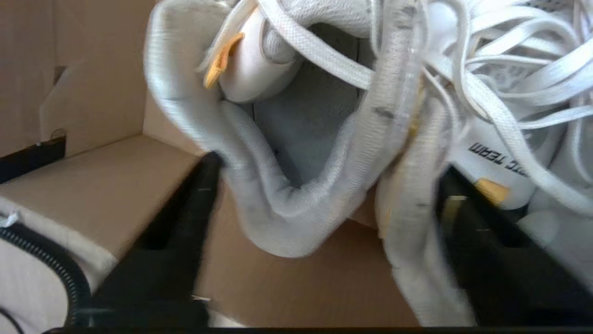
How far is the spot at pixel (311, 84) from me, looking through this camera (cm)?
Roughly 16.1cm from the viewpoint.
